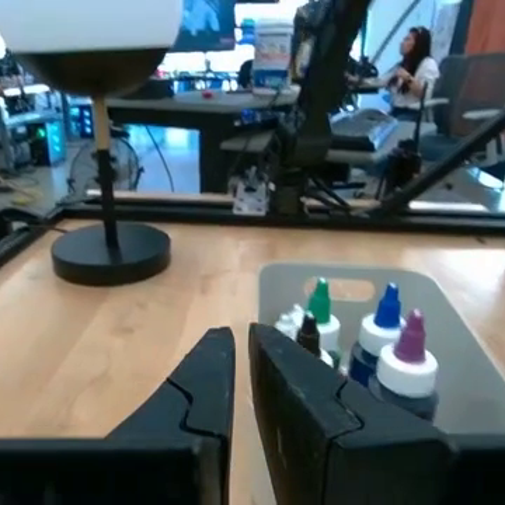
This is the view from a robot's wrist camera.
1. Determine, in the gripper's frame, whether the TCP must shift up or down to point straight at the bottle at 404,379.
down
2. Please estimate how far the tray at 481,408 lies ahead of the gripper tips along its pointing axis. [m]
0.124
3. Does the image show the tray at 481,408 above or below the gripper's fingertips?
below
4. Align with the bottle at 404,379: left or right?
right
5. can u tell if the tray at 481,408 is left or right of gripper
right
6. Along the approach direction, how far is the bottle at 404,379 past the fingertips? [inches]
4.0
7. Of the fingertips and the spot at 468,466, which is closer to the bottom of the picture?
the spot at 468,466
